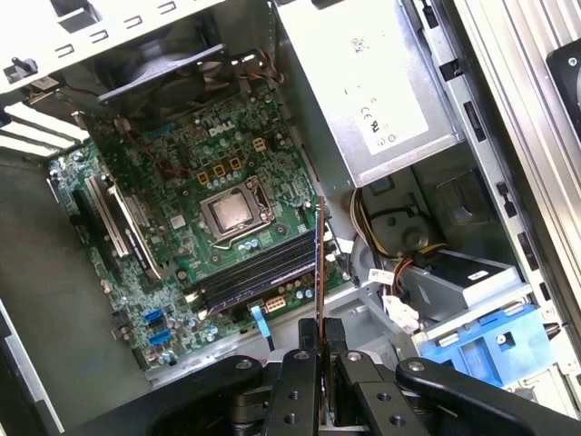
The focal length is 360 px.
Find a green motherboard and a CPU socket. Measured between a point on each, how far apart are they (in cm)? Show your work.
Green motherboard: pixel (186, 203), depth ≈ 37.4 cm
CPU socket: pixel (239, 211), depth ≈ 37.2 cm
Gap across the image ≈ 5.6 cm
Depth gap = 37.4 - 37.2 = 0.2 cm
Total distance = √(gap across the image² + depth gap²) = √(5.6² + 0.2²) = 5.6 cm
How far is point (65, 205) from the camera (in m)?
0.369
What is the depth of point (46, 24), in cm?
36.0
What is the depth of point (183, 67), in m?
0.237
